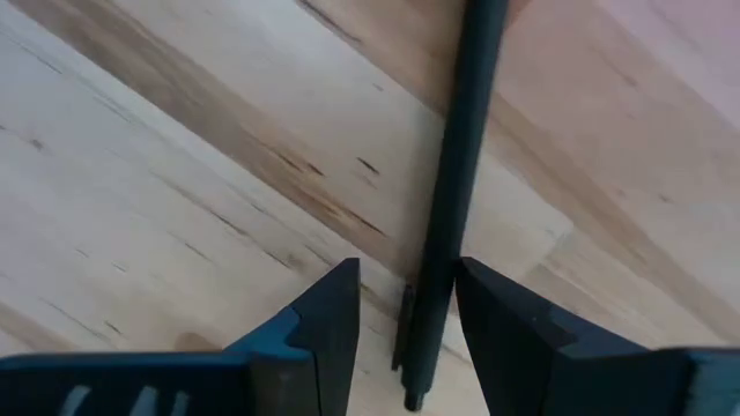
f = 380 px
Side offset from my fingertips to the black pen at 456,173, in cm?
Right 1.0 centimeters.
